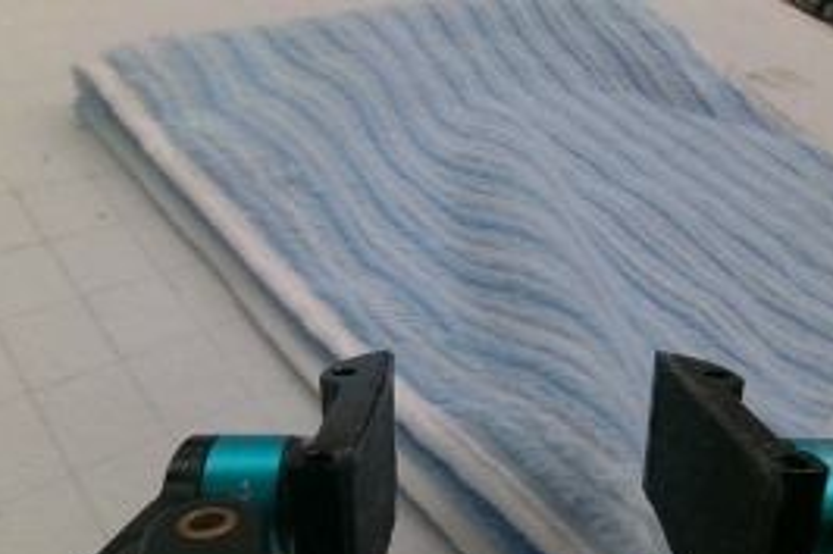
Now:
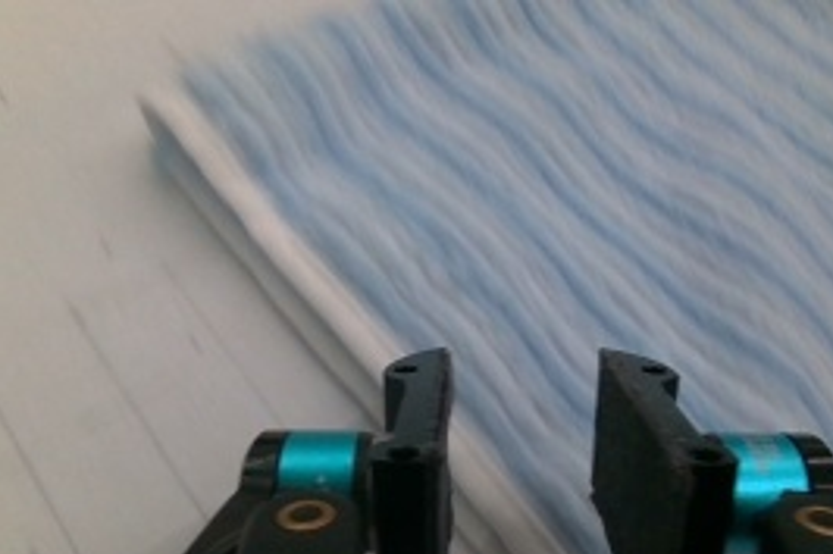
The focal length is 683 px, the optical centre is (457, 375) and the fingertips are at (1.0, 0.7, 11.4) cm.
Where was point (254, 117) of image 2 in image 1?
[157, 80]
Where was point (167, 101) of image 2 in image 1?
[94, 69]
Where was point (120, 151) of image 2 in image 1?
[54, 101]
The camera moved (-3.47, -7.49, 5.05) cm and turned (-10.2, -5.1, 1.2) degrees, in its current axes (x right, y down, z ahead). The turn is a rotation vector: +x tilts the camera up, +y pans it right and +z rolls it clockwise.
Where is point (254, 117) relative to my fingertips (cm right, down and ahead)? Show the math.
Match in image 1: (157, 80)
Lens distortion: small
With the camera's turn undone = (157, 80) rotated by (10.2, 5.1, -1.2) degrees = (194, -57)
Parallax in y = -57 − 117 = -174 px
Pixels from centre = -57 − 375 = -432 px
Depth = (focal length × move down − pixels from centre × move ahead) / parallax = (683 × (-7.49) − (-432) × 5.05) / (-174) = (-5115.67 − (-2181.6)) / (-174) = -2934.07 / (-174) = 16.9 cm
Right of the camera = (x − centre x) × depth / focal length = (254 − 457) × 16.9 / 683 = -5.0 cm
Down from the camera = (y − centre y) × depth / focal length = (117 − 375) × 16.9 / 683 = -6.4 cm
Offset = (right, down, depth) − fingertips = (-5.0, -6.4, 16.9) − (1.0, 0.7, 11.4) = (-6.0, -7.1, 5.5) cm
Would closing now pinch that exact spot? no
